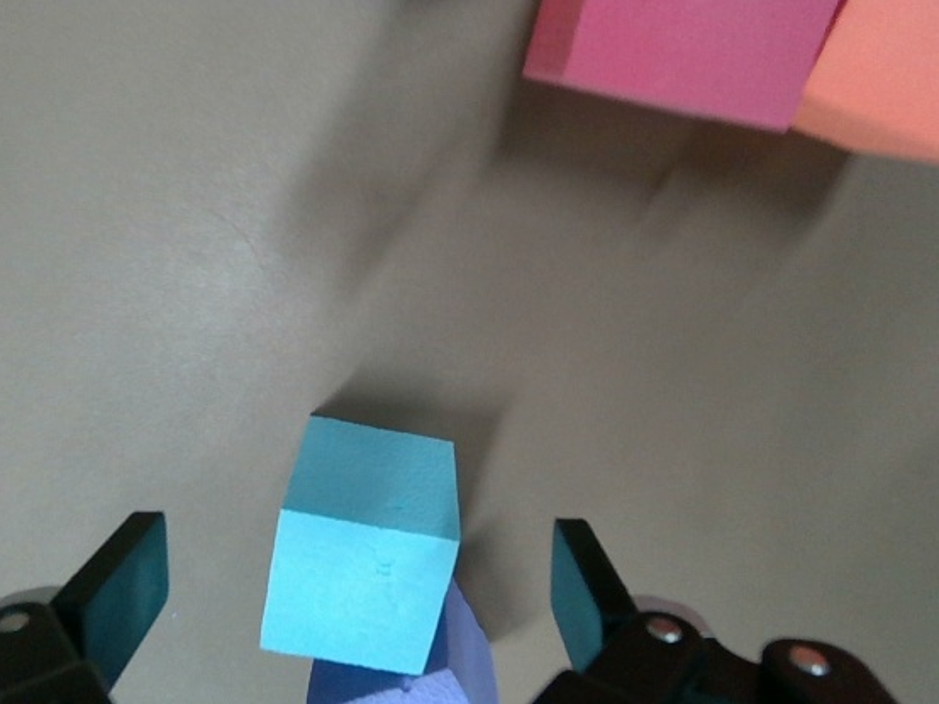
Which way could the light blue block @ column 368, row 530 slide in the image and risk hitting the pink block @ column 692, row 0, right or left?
right

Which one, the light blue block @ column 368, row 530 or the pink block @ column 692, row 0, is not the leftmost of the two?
the pink block

